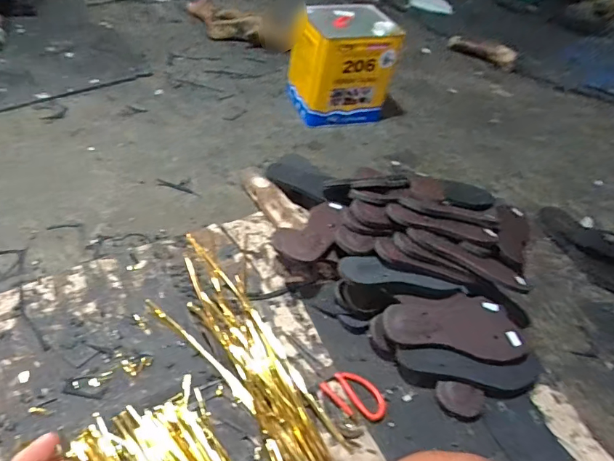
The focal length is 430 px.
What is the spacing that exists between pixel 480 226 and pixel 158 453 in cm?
75.1

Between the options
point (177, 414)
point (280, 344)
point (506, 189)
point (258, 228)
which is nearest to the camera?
point (177, 414)

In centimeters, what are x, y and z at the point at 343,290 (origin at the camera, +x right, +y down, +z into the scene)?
(6.2, 11.4, 83.2)

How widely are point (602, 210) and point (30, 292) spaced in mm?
1338

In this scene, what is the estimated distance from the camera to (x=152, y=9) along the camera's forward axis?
1784 mm

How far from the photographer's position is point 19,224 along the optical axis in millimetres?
856

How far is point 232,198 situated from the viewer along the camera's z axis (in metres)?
1.048

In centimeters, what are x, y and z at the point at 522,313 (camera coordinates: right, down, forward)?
(40.5, 16.4, 91.7)

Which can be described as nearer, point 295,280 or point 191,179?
point 295,280

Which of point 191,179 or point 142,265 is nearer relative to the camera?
point 142,265

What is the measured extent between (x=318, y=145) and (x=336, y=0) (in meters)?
1.181

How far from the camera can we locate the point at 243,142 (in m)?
1.224

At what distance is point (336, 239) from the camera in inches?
33.63

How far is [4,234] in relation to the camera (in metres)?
0.828

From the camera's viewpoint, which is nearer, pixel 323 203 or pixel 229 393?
pixel 229 393

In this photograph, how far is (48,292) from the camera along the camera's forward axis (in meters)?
0.753

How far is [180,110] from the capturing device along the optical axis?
1283 mm

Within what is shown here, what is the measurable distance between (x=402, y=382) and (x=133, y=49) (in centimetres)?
144.0

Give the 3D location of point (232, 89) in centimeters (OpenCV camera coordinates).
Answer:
(-25.1, -46.0, 141.5)

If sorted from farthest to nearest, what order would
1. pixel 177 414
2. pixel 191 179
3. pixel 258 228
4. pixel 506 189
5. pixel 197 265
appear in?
pixel 506 189 > pixel 191 179 > pixel 258 228 > pixel 197 265 > pixel 177 414

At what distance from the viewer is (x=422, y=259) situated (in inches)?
33.50

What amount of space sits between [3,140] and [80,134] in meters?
0.203

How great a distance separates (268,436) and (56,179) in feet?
2.539
